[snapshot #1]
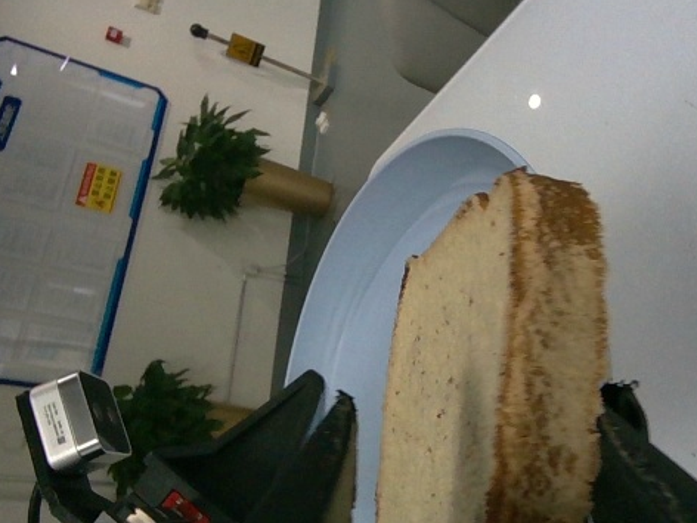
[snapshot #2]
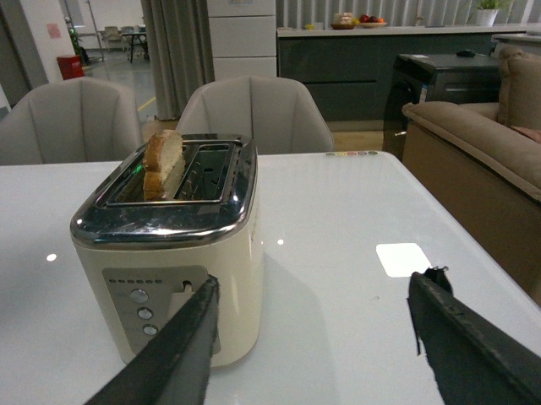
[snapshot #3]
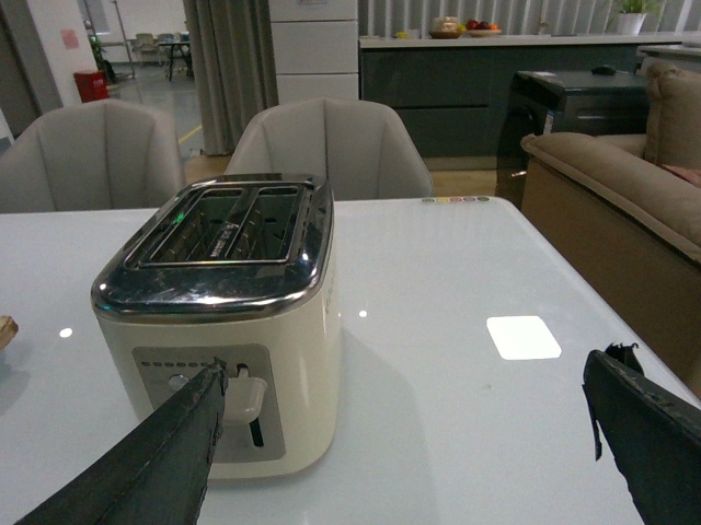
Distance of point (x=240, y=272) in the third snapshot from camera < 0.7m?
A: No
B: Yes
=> B
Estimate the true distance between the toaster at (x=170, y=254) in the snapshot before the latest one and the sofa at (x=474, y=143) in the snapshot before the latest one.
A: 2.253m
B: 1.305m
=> B
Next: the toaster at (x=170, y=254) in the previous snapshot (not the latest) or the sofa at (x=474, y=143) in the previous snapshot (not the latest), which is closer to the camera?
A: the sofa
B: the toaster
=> B
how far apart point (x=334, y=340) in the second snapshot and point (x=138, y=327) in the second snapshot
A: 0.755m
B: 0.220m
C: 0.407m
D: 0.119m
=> B
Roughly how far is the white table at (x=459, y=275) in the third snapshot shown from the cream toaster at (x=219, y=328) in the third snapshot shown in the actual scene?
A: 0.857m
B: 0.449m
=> B
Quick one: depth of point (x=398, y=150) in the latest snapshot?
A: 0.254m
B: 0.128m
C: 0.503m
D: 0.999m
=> D
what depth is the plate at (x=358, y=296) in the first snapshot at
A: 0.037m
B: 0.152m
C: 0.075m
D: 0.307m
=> D
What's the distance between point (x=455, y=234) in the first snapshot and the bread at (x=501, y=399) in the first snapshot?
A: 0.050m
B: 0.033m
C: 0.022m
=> A
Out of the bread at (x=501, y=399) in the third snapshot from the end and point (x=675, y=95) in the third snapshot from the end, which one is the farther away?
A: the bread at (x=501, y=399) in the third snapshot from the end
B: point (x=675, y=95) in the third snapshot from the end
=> B
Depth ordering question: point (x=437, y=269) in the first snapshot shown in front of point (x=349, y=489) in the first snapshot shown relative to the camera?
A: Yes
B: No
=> B
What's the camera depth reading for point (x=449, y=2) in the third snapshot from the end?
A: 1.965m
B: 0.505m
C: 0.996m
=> C
